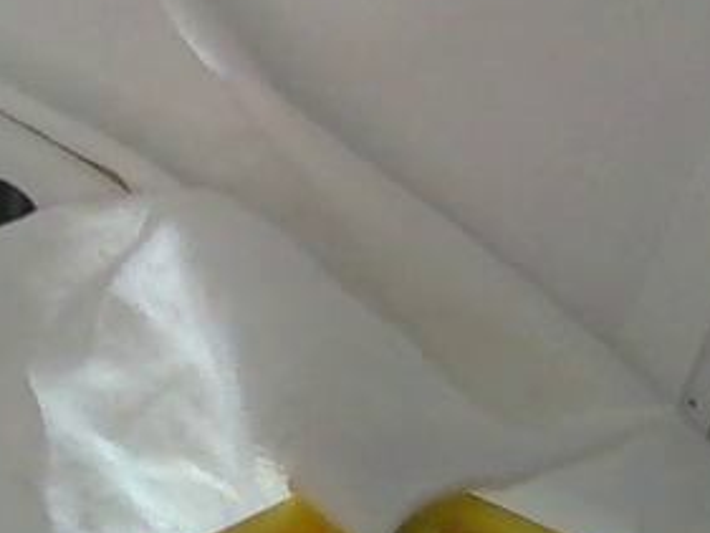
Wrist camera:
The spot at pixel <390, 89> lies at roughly 10.4 in from the camera.
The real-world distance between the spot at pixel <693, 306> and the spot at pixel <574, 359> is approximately 1.1 in.
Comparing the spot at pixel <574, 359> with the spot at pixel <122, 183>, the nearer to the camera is the spot at pixel <574, 359>.
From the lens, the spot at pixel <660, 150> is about 8.9 in away.
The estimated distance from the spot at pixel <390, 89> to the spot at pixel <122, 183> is 3.8 in.
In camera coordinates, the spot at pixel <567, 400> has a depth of 9.1 in.
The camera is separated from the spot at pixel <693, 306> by 8.7 in.
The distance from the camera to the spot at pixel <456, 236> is 9.9 in.
